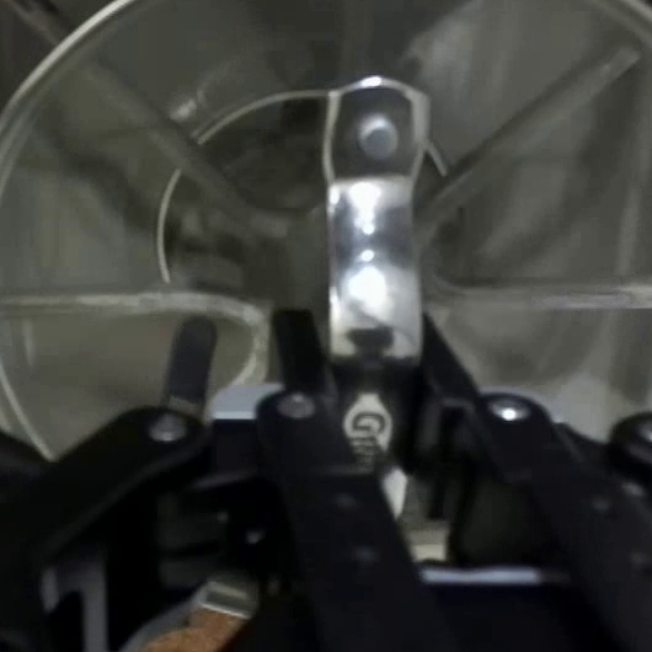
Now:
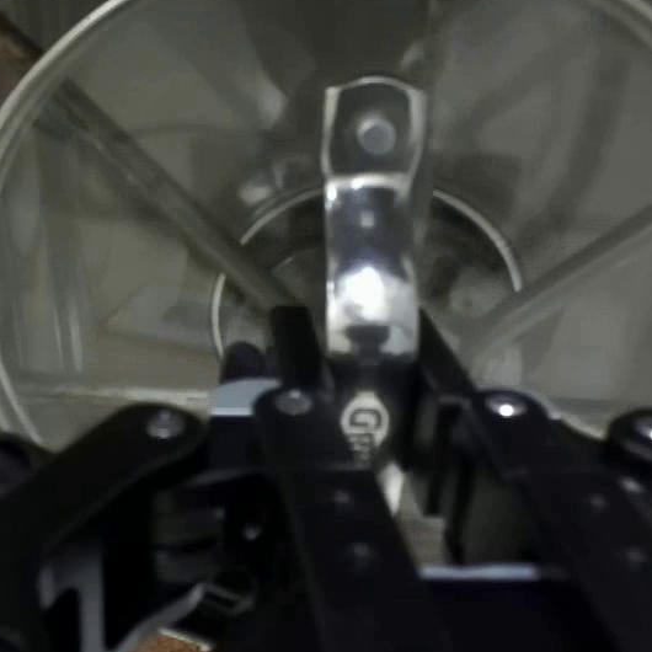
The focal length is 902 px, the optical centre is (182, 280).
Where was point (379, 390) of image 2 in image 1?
moved
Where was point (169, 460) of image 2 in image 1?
on the gripper
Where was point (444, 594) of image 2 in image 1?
on the gripper
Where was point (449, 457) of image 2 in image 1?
on the gripper
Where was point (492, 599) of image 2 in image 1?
on the gripper
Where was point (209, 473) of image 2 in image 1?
on the gripper
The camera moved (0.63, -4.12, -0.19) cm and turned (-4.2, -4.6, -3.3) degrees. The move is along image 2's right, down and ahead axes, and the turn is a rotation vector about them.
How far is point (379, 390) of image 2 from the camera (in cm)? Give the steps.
In image 1: it moved, so can't triangulate
Estimated depth ≈ 15.4 cm
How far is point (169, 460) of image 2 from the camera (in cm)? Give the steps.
In image 1: it moves with the camera, so can't triangulate
Estimated depth ≈ 11.5 cm
